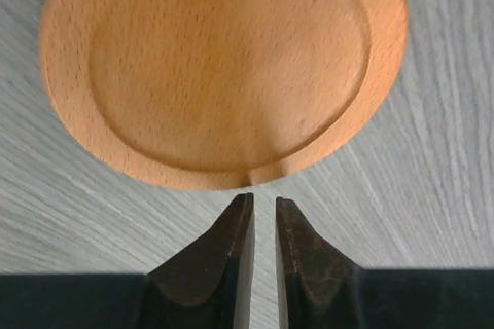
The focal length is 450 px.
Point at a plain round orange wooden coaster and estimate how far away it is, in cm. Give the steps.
Pixel: (223, 22)
Edges: (39, 43), (404, 43)
Span in the image = 404 - 39 = 365 px
Real span ≈ 8.6 cm
Depth = focal length · real span / span in the image = 450 · 8.6 / 365 = 10.6 cm
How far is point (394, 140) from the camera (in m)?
0.16
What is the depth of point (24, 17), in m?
0.10
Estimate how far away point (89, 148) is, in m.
0.12
